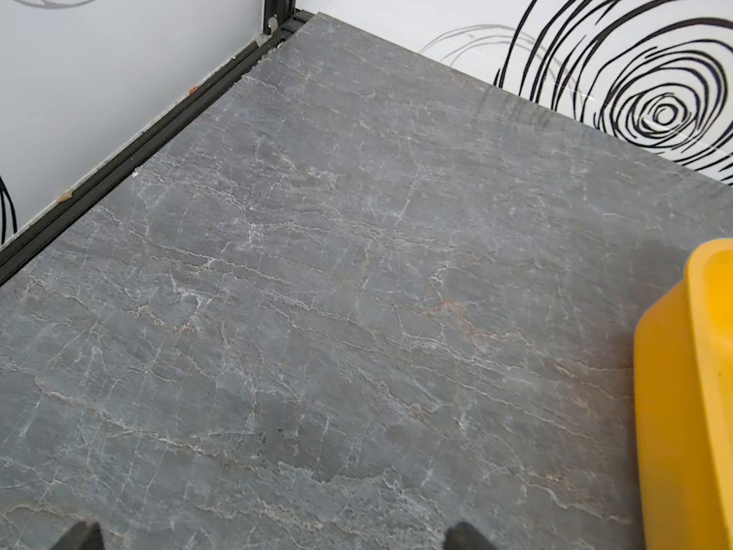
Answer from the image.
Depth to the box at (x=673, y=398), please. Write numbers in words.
eleven inches
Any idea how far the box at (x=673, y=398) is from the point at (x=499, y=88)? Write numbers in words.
fourteen inches
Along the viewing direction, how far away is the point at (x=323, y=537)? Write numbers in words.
nine inches
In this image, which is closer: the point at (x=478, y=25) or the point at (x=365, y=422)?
the point at (x=365, y=422)
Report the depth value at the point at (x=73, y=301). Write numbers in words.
ten inches
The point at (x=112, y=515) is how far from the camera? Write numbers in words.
eight inches
